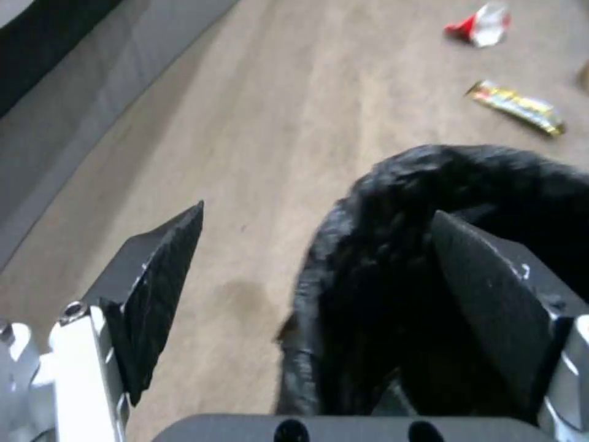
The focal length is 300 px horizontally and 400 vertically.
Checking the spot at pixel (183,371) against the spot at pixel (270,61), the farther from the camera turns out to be the spot at pixel (270,61).
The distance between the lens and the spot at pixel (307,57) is 82.6 cm.
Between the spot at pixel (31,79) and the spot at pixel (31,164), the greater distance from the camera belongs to the spot at pixel (31,164).
